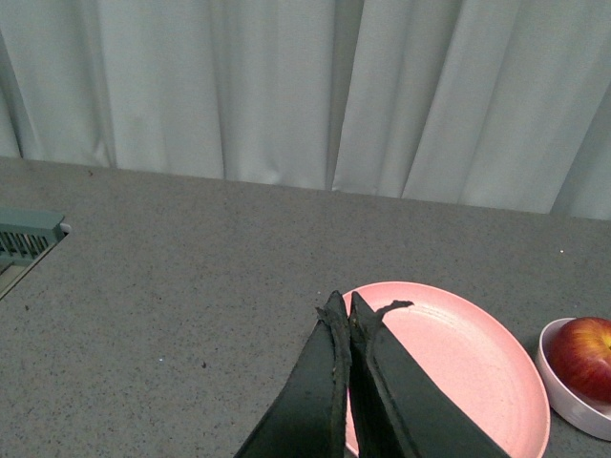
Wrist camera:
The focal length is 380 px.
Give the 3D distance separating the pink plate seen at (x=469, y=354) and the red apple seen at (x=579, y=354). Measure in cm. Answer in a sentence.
The pink plate seen at (x=469, y=354) and the red apple seen at (x=579, y=354) are 9.9cm apart.
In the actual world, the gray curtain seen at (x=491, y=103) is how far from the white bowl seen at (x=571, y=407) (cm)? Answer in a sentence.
Going straight from the gray curtain seen at (x=491, y=103) to the white bowl seen at (x=571, y=407) covers 43.1cm.
